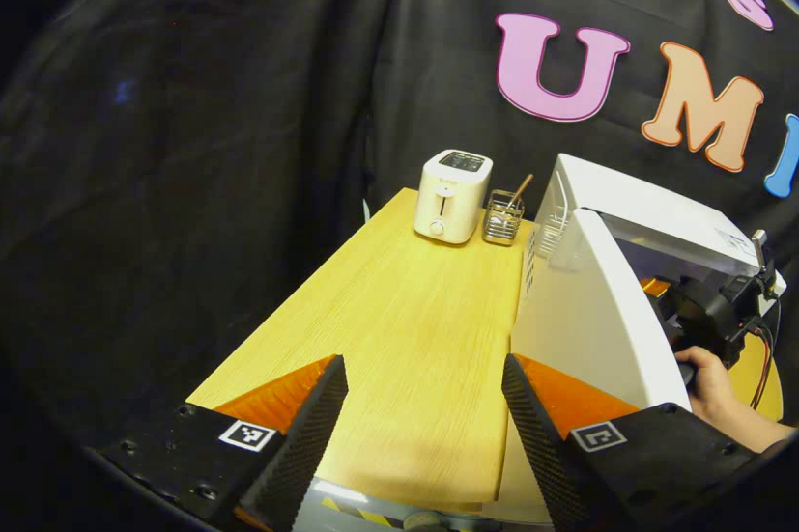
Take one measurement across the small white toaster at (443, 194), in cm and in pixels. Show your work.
Actual span ≈ 12.3 cm
Endpoints: (419, 189), (482, 203)
Span in pixels = √((482 - 419)² + (203 - 189)²) = 65 px
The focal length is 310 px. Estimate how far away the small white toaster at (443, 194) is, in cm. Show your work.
Depth = focal length · actual span / span in pixels = 310 · 12.3 / 65 = 58.7 cm
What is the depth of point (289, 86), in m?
0.468
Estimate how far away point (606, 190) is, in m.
0.372
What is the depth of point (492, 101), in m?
0.717
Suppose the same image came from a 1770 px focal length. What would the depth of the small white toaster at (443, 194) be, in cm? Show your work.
Depth = focal length · actual span / span in pixels = 1770 · 12.3 / 65 = 334.9 cm
